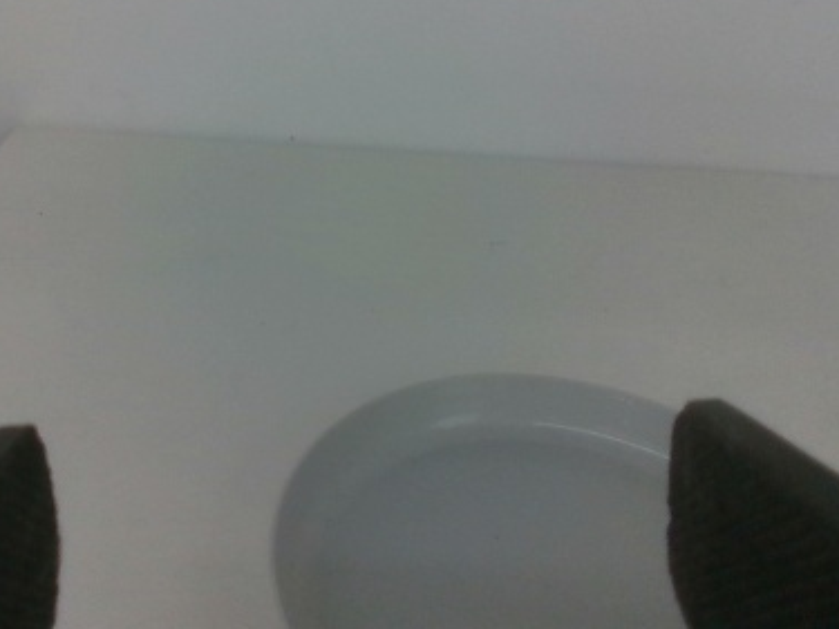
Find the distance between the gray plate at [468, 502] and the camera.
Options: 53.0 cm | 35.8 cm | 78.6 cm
35.8 cm

